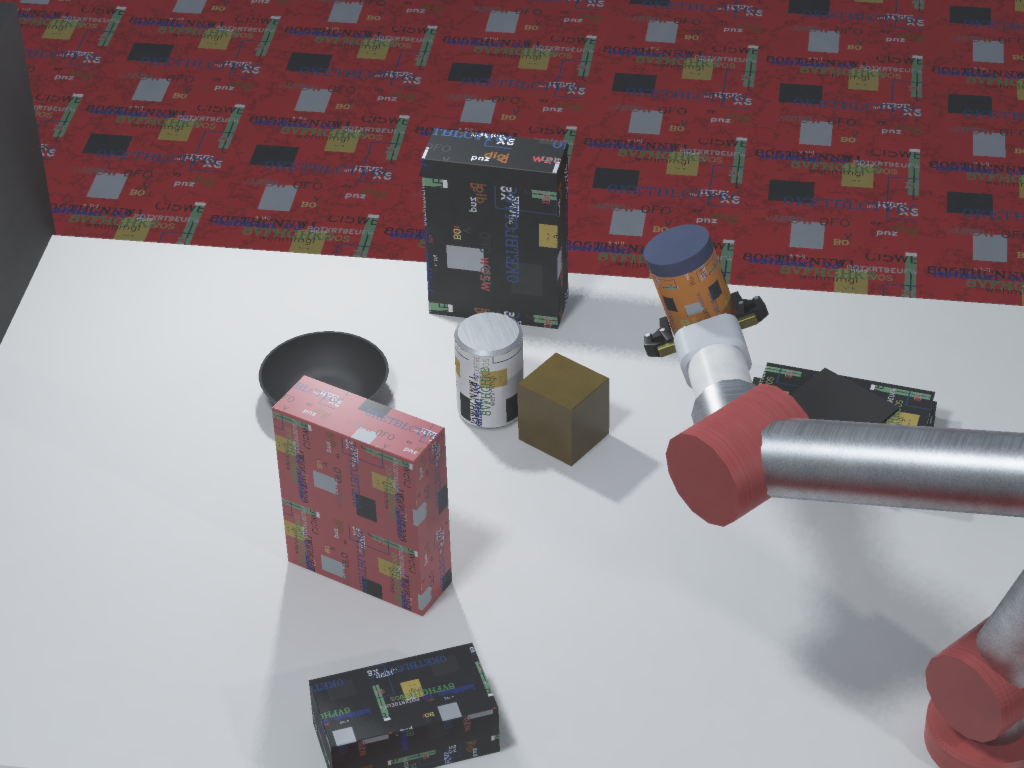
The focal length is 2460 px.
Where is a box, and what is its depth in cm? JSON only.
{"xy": [563, 408], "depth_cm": 259.8}
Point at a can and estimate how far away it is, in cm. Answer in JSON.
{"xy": [488, 369], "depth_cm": 263.4}
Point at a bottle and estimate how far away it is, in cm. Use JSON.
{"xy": [688, 276], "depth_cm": 232.6}
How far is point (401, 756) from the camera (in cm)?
230.0
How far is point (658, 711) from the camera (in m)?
2.373
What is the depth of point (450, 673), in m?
2.331
